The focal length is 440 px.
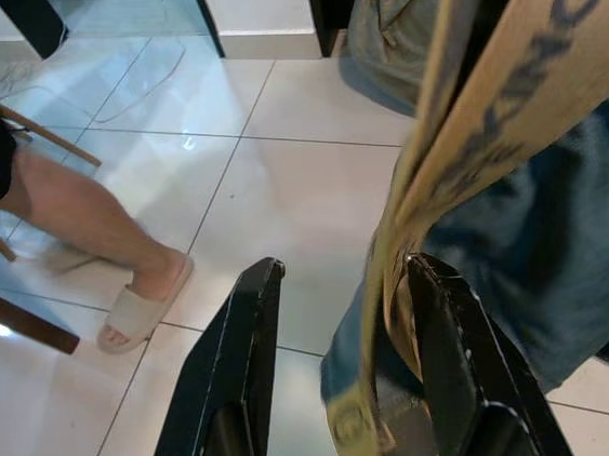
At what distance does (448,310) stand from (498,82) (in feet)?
0.133

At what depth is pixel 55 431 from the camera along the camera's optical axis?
85.0cm

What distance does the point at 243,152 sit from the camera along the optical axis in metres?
1.065

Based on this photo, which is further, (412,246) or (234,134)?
(234,134)

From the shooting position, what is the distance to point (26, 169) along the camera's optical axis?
728 millimetres

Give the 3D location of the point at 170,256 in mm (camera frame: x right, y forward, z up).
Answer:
(-269, 908, -57)

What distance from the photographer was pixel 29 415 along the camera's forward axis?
2.868 feet

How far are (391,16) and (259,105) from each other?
1.327ft

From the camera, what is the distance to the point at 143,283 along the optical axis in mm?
898

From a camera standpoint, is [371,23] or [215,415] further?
[371,23]

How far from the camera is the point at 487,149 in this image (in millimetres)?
71

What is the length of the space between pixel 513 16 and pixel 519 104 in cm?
1.4

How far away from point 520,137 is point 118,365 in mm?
952

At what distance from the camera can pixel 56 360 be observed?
36.12 inches

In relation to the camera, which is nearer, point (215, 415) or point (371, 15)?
point (215, 415)

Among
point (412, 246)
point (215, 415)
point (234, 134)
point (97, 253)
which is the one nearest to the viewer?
point (215, 415)

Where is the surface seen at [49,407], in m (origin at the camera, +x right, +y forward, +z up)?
(-0.488, 0.874, -0.346)

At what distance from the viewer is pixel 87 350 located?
0.914 meters

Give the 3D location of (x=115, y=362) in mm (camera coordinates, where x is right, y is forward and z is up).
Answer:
(-371, 891, -265)

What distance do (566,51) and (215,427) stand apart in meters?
0.076

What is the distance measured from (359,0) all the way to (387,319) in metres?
0.997

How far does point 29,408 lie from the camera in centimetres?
88.1

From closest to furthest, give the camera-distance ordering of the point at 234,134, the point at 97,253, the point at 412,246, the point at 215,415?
the point at 215,415 < the point at 412,246 < the point at 97,253 < the point at 234,134
